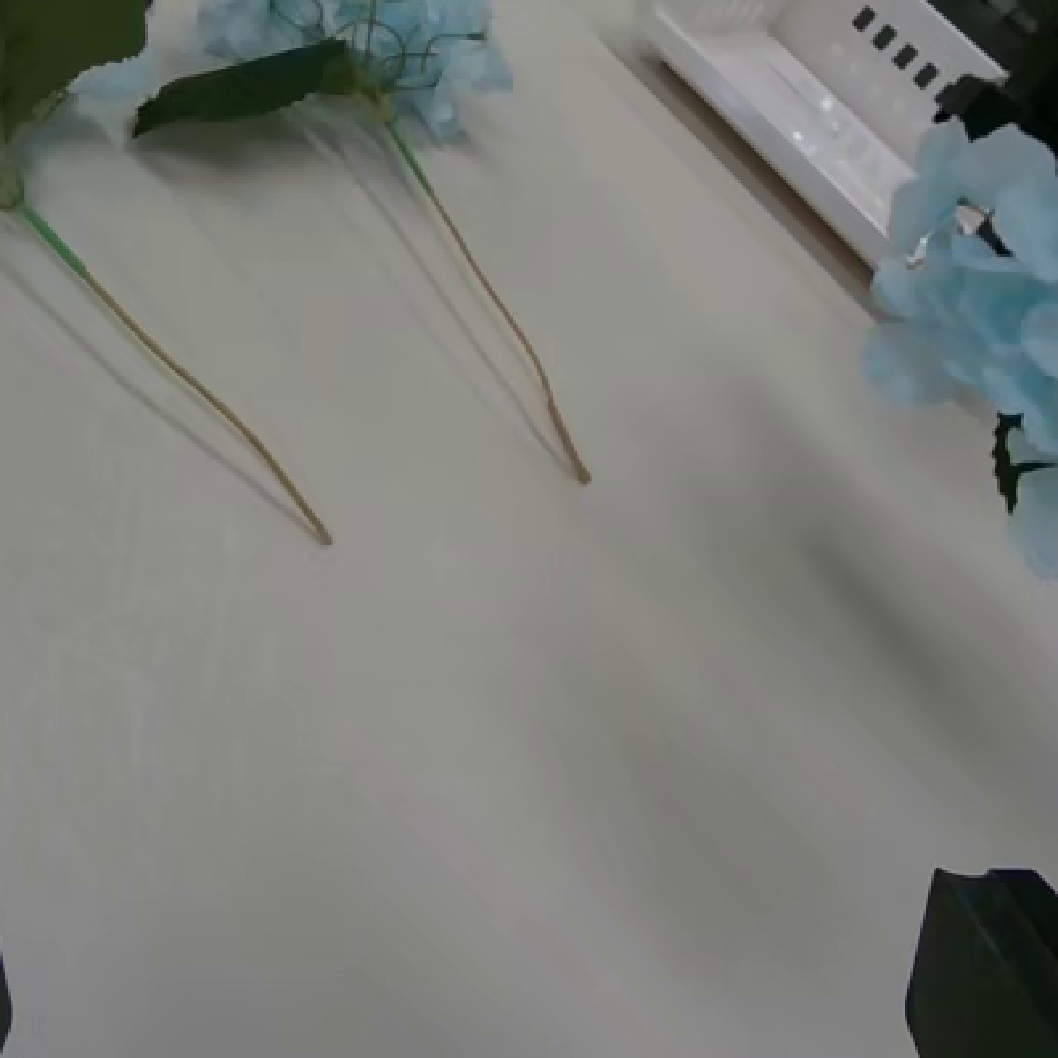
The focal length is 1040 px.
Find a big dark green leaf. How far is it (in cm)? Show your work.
Location: (326, 67)
Endpoints: (135, 120), (350, 64)
Size in pixels = sqrt((350 - 135)^2 + (120 - 64)^2) = 222 px
True size: about 10.2 cm
Depth = focal length * true size / size in pixels = 1040 * 10.2 / 222 = 47.8 cm
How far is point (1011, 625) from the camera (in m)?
0.55
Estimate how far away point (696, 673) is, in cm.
41.7
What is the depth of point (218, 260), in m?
0.43
